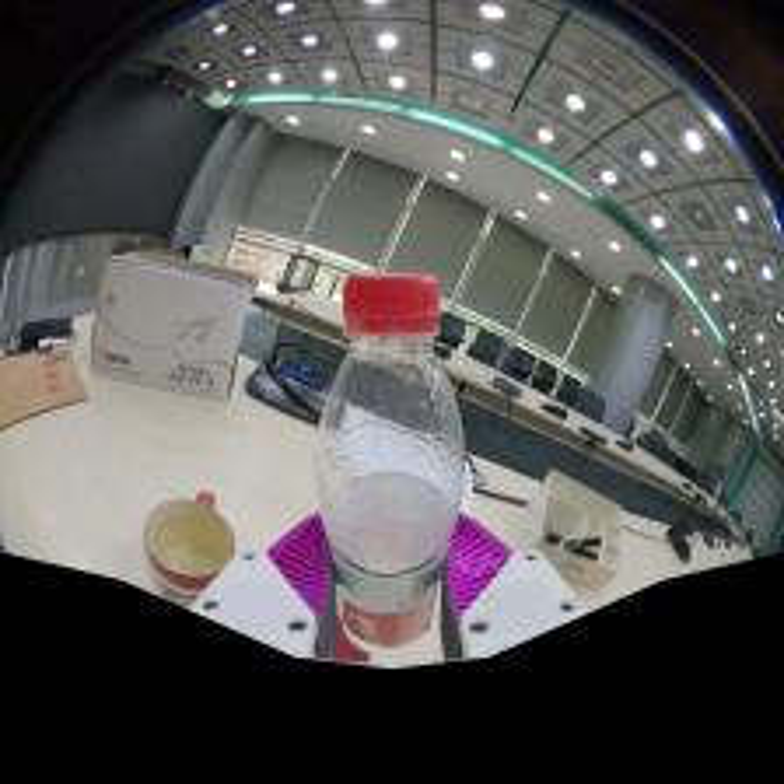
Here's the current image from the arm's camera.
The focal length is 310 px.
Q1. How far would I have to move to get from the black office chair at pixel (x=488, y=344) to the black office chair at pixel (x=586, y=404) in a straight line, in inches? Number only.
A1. 75.4

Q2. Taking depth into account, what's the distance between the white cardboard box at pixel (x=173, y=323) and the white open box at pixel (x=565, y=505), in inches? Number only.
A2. 30.2

